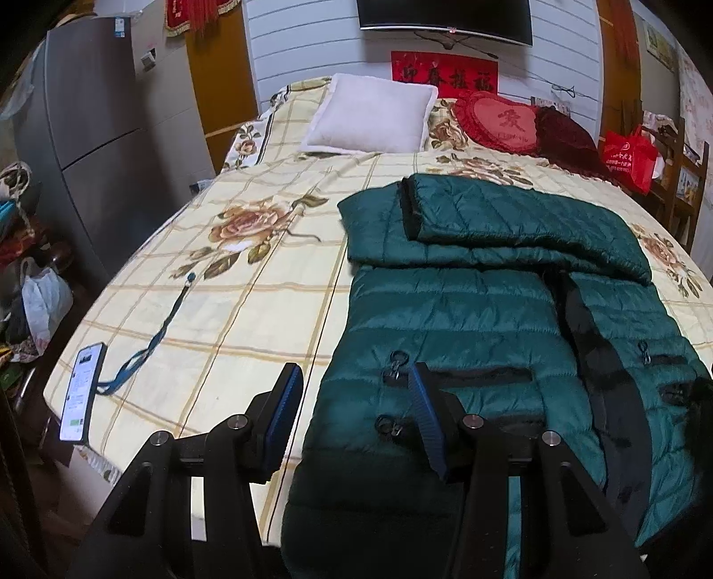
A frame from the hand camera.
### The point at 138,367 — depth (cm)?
About 24.3 cm.

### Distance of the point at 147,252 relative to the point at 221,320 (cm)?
About 35.0 cm.

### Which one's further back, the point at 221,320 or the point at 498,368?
The point at 221,320.

